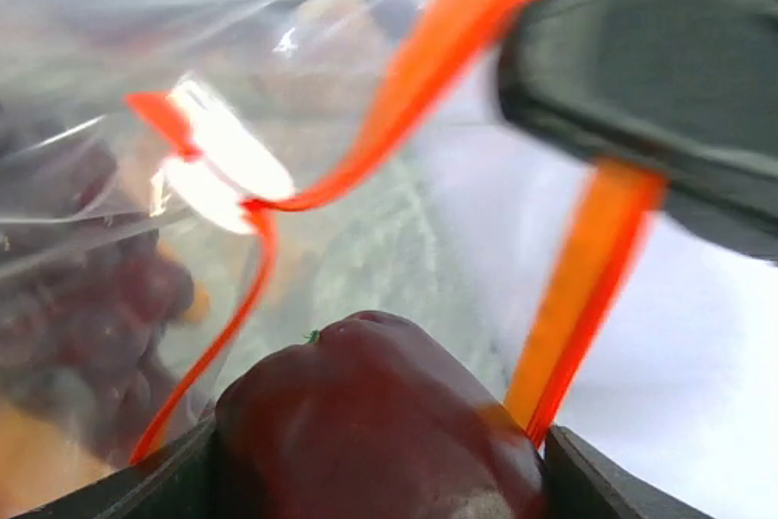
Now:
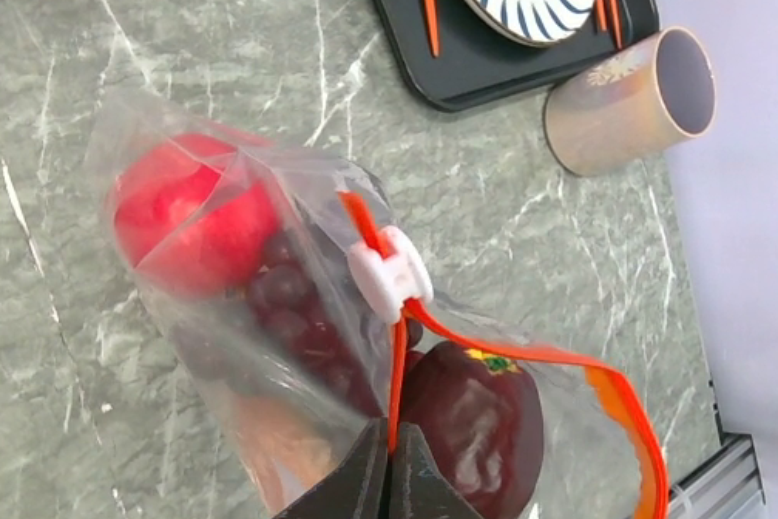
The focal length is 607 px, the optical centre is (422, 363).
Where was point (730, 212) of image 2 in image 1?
[474, 172]
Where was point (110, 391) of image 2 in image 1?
out of view
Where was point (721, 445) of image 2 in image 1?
hidden
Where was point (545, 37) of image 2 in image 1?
out of view
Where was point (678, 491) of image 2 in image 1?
hidden
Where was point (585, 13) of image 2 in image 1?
out of view
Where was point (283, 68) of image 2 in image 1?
out of view
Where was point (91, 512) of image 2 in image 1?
out of view
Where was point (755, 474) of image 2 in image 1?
hidden
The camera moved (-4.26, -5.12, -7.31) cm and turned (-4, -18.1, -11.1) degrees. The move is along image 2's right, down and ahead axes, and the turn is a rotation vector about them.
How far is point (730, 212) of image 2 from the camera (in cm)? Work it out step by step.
Same point in image 1: (474, 172)
Lens distortion: small
Without the rotation = (474, 172) rotated by (4, 18.1, 11.1) degrees = (729, 139)
Disparity in y = 139 - 212 = -73 px
Pixels from centre = 139 - 363 = -224 px
Depth = (focal length * move down - pixels from centre * move ahead) / disparity = (607 * (-5.12) - (-224) * (-7.31)) / (-73) = (-3107.84 - 1637.44) / (-73) = -4745.28 / (-73) = 65.0 cm
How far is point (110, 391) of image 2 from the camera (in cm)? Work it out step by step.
Same point in image 1: out of view, so can't triangulate
Depth: about 33.6 cm
